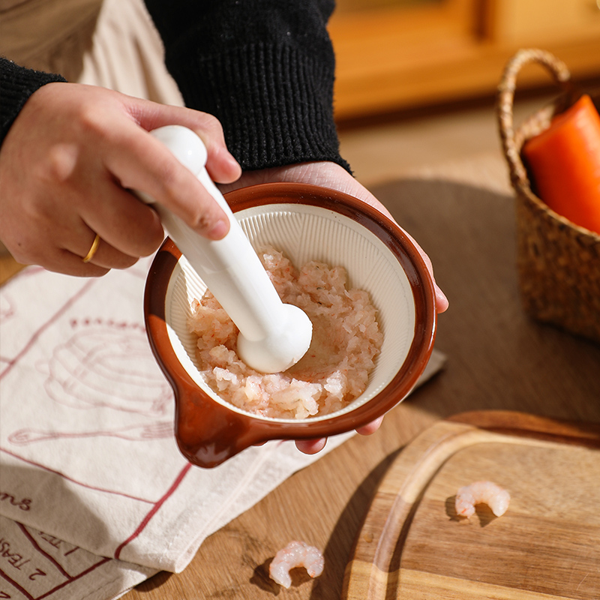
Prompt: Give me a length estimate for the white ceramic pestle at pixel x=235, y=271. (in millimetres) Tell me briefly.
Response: It comes to about 128 mm.

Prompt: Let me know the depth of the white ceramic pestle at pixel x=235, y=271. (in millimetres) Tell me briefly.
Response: Close to 409 mm.

